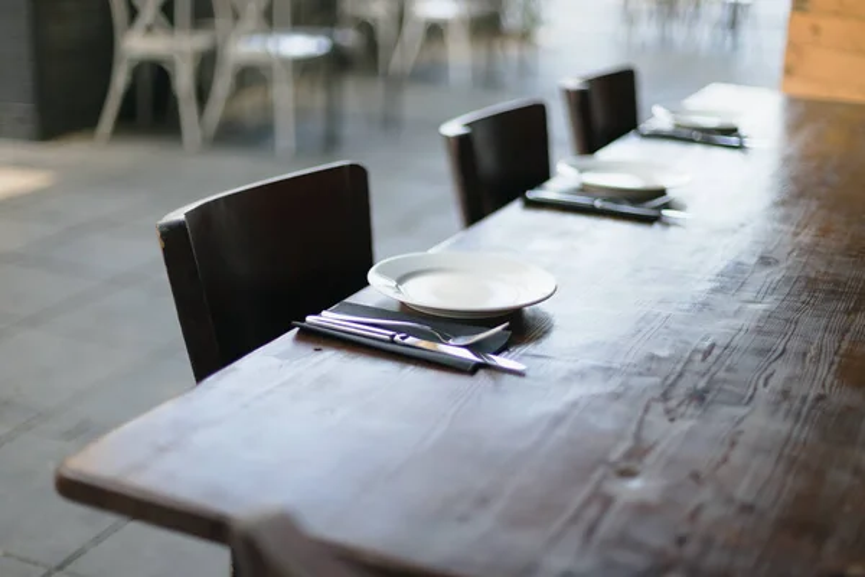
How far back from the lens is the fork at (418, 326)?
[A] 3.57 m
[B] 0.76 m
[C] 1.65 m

C

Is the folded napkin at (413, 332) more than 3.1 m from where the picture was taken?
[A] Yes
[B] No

B

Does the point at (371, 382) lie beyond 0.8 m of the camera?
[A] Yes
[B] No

A

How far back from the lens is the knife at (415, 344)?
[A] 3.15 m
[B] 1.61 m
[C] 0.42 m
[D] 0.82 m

B

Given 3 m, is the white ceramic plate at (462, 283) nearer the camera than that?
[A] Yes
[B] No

A

